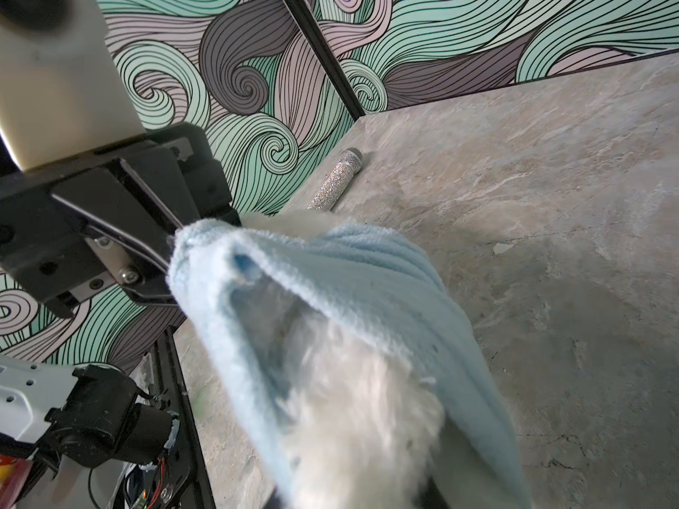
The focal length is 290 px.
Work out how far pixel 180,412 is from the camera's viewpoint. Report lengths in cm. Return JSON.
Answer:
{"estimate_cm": 45.8}
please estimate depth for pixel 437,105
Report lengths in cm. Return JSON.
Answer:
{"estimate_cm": 58.3}
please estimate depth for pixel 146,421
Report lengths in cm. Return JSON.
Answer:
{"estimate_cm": 40.5}
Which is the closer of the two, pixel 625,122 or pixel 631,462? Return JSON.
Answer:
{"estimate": "pixel 631,462"}
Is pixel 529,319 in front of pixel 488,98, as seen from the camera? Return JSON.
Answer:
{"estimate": true}
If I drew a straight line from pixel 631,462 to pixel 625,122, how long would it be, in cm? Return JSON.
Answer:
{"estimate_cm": 32.8}
